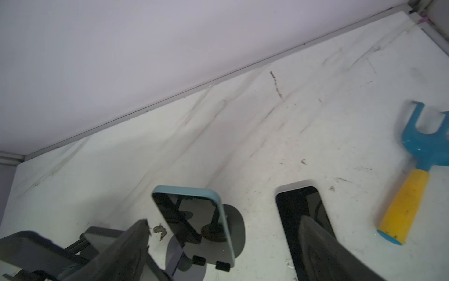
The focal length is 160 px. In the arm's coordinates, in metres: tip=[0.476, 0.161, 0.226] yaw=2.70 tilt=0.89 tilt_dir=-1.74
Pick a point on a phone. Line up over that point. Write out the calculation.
Phone: at (298, 201)
Going straight down, the gripper lands at: (258, 214)
Offset right in the image ≈ 0.066 m
Offset up in the image ≈ 0.019 m
Image right, in the arm's axes = (cos(yaw), sin(yaw)) = (cos(2.70), sin(2.70)) = (-0.904, 0.427)
Image up, in the arm's axes = (-sin(yaw), cos(yaw)) = (-0.427, -0.904)
Move = offset right * image right + offset up * image up = 0.066 * (-0.904, 0.427) + 0.019 * (-0.427, -0.904) = (-0.068, 0.011) m
New position = tip + move = (0.476, 0.161) + (-0.068, 0.011) = (0.408, 0.172) m
Distance to move = sqrt((-0.068)^2 + 0.011^2) = 0.069 m
Lined up before the move (within 0.02 m)? 0.069 >= 0.02, so no
